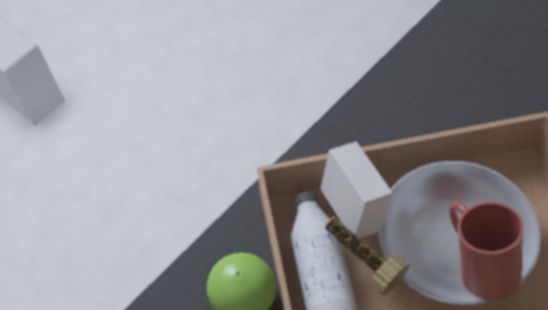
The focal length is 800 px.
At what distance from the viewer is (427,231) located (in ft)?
3.333

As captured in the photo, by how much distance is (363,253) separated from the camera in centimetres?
92.3

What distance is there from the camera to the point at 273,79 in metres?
2.245

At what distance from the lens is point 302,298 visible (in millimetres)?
982

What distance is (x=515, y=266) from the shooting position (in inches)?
34.31

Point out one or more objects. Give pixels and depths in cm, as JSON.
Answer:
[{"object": "bowl", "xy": [431, 230], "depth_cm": 101.7}, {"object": "bolt", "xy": [383, 268], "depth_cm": 89.6}, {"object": "mug", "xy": [488, 235], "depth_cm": 92.8}]

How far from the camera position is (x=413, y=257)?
99.6cm

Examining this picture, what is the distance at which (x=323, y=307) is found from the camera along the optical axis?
915mm

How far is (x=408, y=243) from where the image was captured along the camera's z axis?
1005 millimetres
